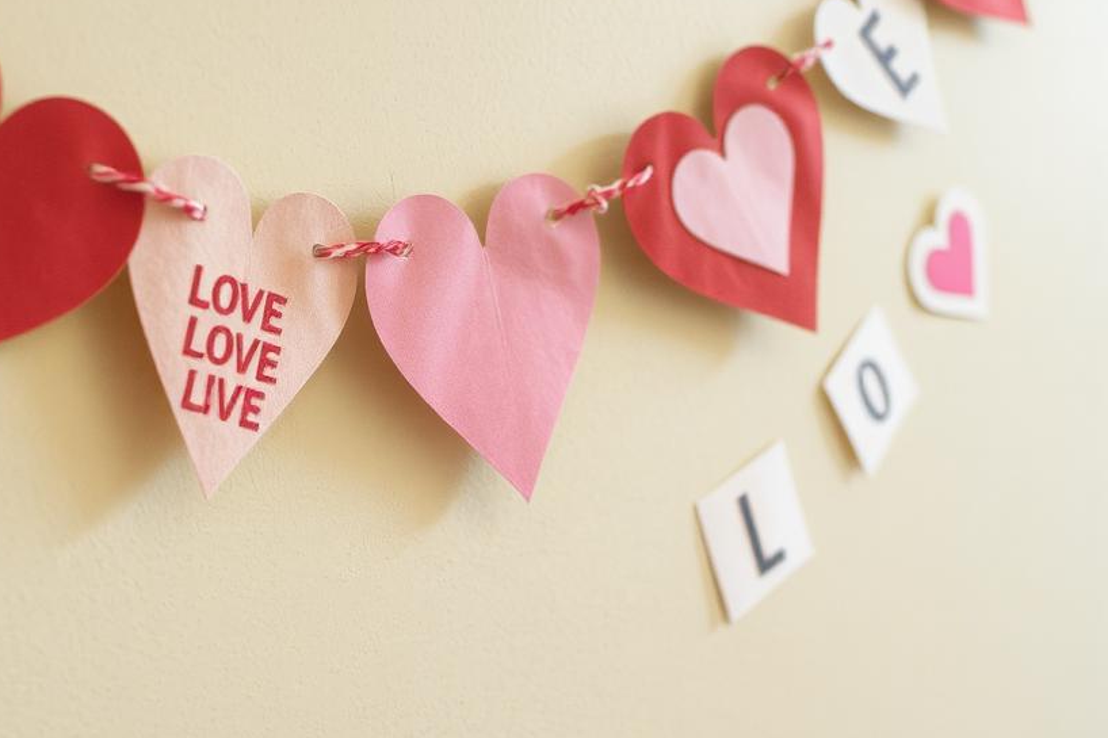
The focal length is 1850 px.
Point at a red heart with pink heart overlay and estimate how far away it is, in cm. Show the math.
Pixel: (737, 190)
Endpoints: (737, 304), (740, 52)
Apparent size = sqrt((740 - 737)**2 + (304 - 52)**2) = 252 px
Real size ~ 8.7 cm
Depth = focal length * real size / apparent size = 1850 * 8.7 / 252 = 63.9 cm
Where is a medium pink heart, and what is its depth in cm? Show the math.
Pixel: (236, 305)
Endpoints: (210, 494), (236, 175)
Apparent size = sqrt((236 - 210)**2 + (494 - 175)**2) = 320 px
Real size ~ 9.3 cm
Depth = focal length * real size / apparent size = 1850 * 9.3 / 320 = 53.8 cm
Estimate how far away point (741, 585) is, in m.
0.671
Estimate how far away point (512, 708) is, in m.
0.621
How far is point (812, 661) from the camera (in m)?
0.702
